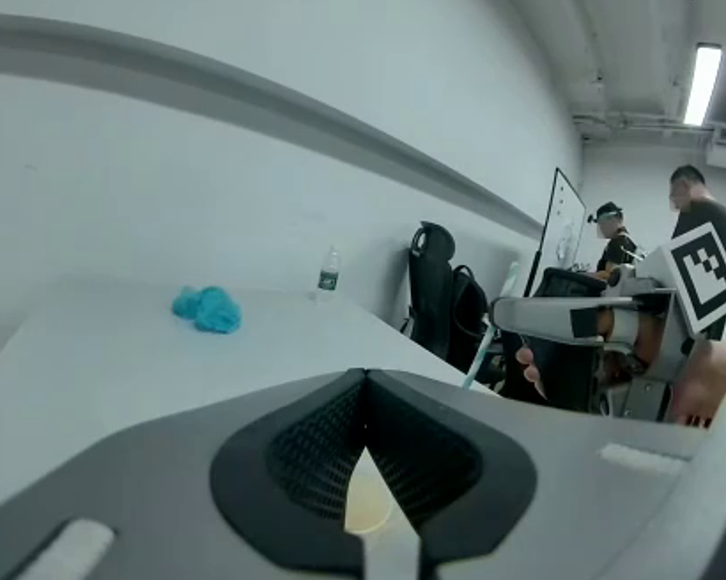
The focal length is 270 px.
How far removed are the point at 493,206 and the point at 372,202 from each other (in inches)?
51.03

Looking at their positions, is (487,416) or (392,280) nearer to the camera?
(487,416)

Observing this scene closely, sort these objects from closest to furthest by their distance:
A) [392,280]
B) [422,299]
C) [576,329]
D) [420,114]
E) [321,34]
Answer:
[576,329] → [321,34] → [420,114] → [422,299] → [392,280]

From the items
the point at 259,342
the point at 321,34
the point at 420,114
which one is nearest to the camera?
the point at 259,342

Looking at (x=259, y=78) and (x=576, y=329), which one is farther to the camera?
(x=259, y=78)

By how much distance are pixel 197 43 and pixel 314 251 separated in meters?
0.910

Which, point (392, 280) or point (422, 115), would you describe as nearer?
point (422, 115)

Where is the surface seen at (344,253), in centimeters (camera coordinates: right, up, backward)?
(-9.1, 17.6, -129.1)

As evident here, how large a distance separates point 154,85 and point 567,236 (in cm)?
278.0

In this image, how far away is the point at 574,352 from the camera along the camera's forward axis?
0.190 metres

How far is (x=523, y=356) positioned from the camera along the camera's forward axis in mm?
212

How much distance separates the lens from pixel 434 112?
45.19 inches

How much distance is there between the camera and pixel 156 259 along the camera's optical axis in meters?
0.800

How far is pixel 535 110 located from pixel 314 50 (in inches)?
89.24

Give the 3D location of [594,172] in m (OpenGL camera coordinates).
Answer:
(3.804, 1.780, -3.282)

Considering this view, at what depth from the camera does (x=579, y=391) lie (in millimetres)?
203

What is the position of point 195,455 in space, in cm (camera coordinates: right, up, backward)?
(-4.3, -4.4, -5.9)

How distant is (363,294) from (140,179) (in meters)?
1.148

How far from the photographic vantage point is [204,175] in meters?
0.797

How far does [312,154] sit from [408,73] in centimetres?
60.4

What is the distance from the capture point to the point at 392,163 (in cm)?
126.5

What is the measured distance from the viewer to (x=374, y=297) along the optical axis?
5.030 ft

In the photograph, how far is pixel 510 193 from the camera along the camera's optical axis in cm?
187.3
